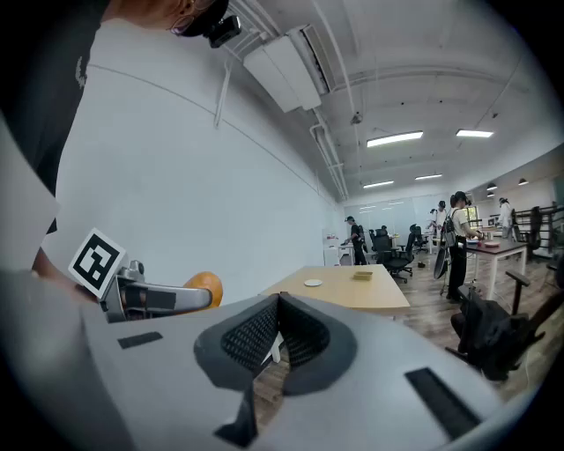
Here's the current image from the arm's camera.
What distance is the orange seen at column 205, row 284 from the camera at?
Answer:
approx. 16.5 centimeters
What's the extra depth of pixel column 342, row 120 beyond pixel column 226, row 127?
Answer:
approx. 140.7 centimeters
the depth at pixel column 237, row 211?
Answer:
approx. 90.6 centimeters
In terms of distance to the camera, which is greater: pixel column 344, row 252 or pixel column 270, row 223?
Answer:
pixel column 344, row 252
